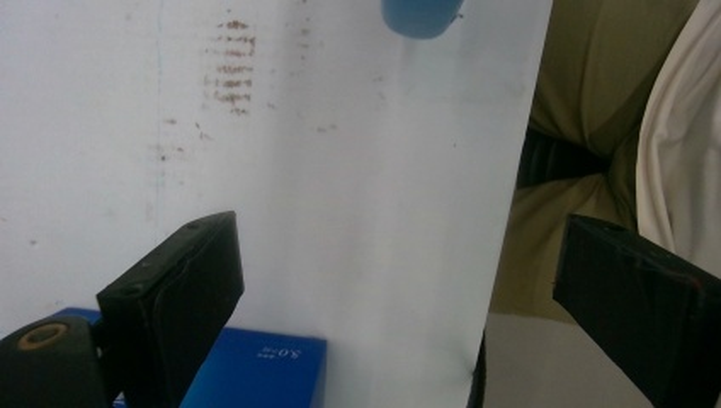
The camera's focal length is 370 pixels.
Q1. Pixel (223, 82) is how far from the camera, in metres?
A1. Roughly 0.297 metres.

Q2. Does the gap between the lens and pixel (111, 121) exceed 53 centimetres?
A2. no

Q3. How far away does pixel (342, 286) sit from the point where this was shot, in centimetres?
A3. Pixel (342, 286) sits about 32.1 centimetres away.

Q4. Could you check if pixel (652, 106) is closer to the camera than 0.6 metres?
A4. yes

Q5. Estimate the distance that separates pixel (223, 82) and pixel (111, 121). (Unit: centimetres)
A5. They're about 10.3 centimetres apart.

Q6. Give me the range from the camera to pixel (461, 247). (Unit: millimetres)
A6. Roughly 310 millimetres.

